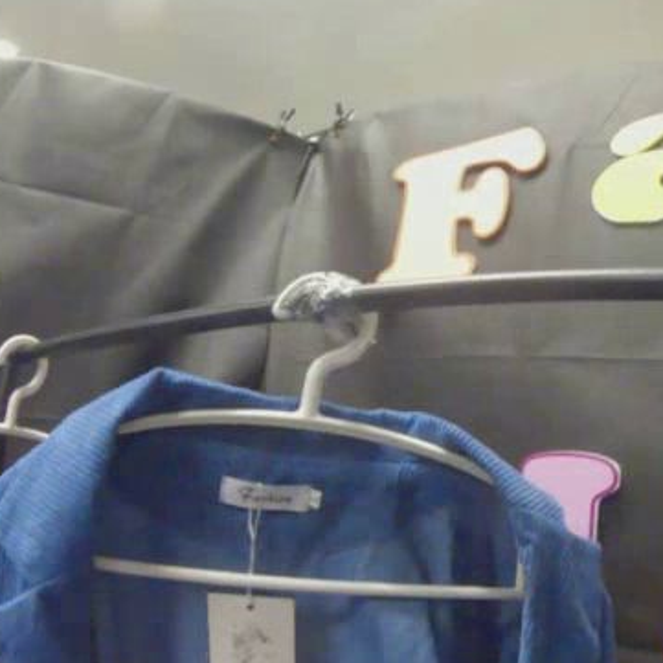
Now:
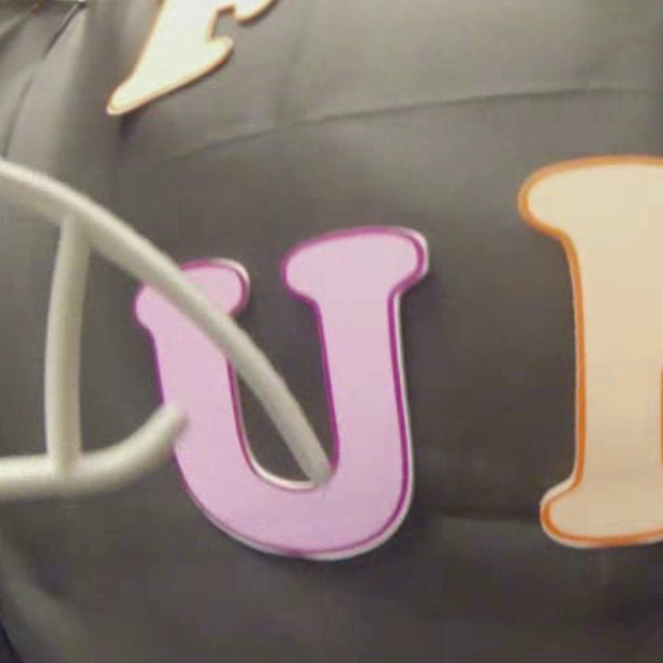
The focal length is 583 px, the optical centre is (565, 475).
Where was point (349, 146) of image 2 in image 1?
[570, 386]
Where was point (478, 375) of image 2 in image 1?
[644, 557]
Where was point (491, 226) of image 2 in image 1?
[660, 459]
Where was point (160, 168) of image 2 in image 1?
[424, 363]
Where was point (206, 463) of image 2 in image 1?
hidden
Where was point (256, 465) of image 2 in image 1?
hidden
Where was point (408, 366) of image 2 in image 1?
[599, 545]
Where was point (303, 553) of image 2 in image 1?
hidden
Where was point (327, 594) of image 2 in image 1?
out of view
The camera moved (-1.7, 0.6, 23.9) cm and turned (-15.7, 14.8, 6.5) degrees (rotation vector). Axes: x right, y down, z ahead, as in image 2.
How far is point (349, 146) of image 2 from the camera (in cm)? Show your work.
In image 1: (570, 386)
Lens distortion: too large to triangulate
Estimated depth ~ 37.3 cm
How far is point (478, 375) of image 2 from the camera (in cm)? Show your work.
In image 1: (644, 557)
Lens distortion: too large to triangulate
Estimated depth ~ 40.8 cm
